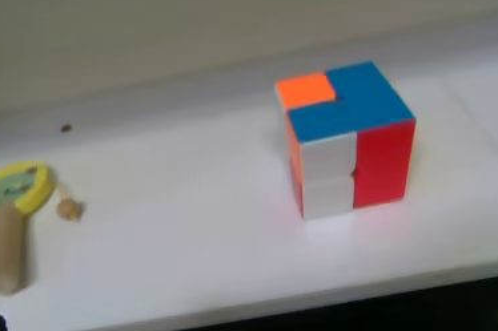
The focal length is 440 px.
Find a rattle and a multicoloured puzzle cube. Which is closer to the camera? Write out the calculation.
Rattle: at (13, 192), depth ≈ 26.5 cm
Multicoloured puzzle cube: at (348, 114), depth ≈ 19.6 cm
Comparison: 19.6 < 26.5
Closer: multicoloured puzzle cube
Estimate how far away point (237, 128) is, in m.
0.290
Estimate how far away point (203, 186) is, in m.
0.256
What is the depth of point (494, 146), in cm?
23.8
